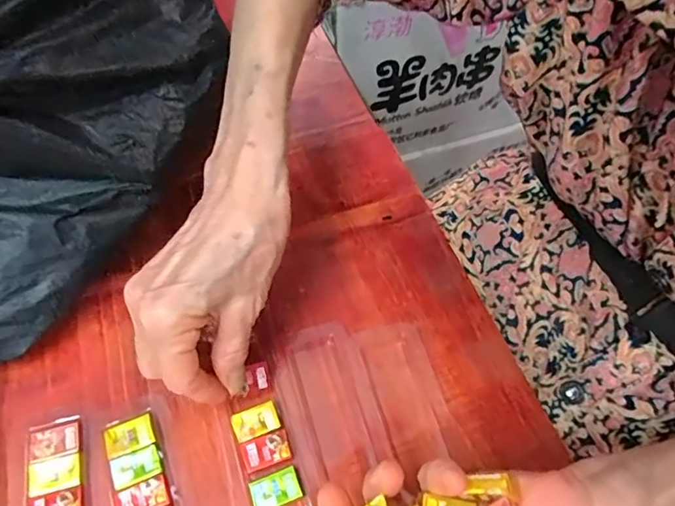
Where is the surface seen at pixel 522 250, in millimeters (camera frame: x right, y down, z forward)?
(126, -2, 346)

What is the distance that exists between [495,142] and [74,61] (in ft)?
2.742

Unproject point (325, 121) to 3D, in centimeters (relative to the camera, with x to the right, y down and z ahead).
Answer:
(-1.0, -11.2, 43.4)

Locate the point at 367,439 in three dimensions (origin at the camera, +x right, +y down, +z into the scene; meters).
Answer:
(0.018, 0.108, 0.293)

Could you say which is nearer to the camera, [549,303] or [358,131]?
[549,303]

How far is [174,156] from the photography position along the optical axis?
1.080ft

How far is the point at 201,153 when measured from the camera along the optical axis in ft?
1.135

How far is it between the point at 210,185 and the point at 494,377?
204mm

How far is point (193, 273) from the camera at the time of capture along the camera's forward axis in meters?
0.238

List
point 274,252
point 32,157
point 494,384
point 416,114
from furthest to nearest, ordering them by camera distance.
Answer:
1. point 416,114
2. point 494,384
3. point 32,157
4. point 274,252

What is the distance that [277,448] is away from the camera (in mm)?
281

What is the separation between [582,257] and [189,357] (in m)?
0.242

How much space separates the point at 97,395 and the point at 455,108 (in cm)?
74.4

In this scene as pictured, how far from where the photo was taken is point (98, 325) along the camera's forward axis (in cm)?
32.4

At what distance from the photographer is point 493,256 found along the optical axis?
352mm

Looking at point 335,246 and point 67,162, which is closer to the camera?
point 67,162

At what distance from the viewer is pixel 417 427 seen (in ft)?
0.974

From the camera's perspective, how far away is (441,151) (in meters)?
0.949

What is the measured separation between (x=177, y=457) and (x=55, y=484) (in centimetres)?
6.3

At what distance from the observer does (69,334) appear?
31.9cm

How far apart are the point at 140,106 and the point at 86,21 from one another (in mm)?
55

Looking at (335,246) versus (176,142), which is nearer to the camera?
(176,142)

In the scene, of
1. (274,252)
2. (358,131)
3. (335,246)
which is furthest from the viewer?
(358,131)
